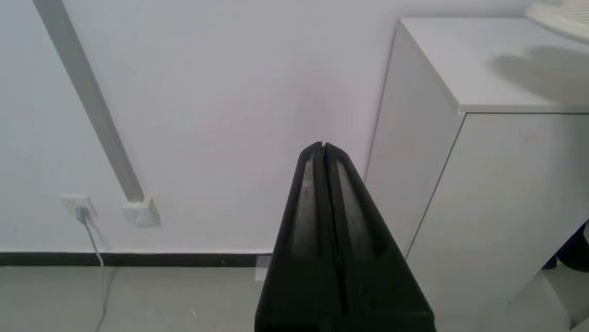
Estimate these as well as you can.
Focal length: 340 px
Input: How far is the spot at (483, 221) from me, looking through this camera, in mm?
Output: 527 millimetres
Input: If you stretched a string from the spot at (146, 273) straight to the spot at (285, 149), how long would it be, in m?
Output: 0.676 metres
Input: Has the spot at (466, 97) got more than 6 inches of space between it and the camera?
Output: yes
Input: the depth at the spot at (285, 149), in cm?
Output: 81.4 centimetres
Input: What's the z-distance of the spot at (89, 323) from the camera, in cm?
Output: 98.9 centimetres
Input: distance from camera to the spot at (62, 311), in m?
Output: 1.007 metres
